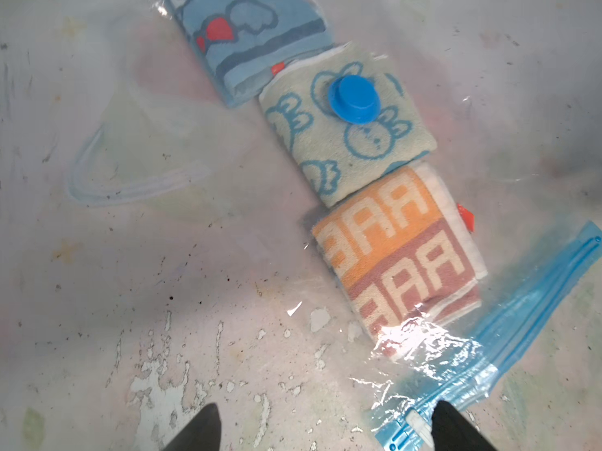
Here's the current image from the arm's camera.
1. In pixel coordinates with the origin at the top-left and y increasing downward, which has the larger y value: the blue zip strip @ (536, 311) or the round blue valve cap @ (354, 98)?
the blue zip strip
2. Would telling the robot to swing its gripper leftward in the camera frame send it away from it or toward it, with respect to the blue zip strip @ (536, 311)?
away from it
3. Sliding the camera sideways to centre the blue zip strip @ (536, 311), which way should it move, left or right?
right
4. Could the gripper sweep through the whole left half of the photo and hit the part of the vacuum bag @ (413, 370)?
no
